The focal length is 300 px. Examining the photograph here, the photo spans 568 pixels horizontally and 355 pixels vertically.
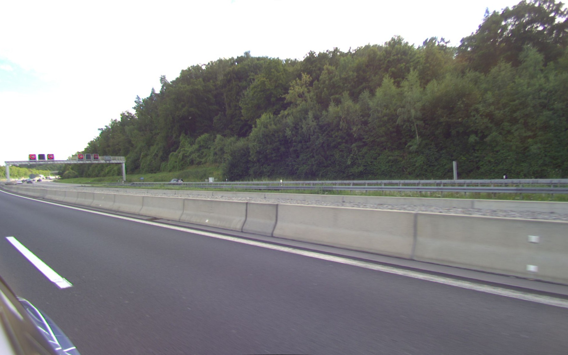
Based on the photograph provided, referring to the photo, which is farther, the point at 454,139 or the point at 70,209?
the point at 454,139

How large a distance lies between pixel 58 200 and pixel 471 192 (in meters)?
30.6

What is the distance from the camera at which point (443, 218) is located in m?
5.20

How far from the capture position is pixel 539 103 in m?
29.8

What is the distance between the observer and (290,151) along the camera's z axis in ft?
164

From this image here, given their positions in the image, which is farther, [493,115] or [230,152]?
[230,152]

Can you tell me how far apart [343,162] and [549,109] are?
22.8 metres

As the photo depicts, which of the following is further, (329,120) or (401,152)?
(329,120)

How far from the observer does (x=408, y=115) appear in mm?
36546

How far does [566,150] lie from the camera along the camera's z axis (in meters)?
28.0

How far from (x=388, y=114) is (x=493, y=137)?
38.9 feet

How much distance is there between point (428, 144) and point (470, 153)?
5.27 metres

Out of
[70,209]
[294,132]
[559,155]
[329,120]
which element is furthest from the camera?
[294,132]

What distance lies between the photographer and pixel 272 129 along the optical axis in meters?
50.9

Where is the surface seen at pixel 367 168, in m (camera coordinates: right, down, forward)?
(12.24, -1.05, 40.99)

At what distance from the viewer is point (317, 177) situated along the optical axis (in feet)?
155

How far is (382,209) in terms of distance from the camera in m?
7.24

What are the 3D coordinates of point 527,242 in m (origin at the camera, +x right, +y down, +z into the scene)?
(3.74, 0.96, 4.45)

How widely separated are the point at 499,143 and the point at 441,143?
590 cm

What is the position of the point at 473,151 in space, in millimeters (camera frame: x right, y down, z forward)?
(21859, -2767, 33354)

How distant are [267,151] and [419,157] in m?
25.2

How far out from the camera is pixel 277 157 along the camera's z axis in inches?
2115

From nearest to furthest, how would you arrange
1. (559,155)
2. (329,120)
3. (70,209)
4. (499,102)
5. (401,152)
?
(70,209) → (559,155) → (499,102) → (401,152) → (329,120)
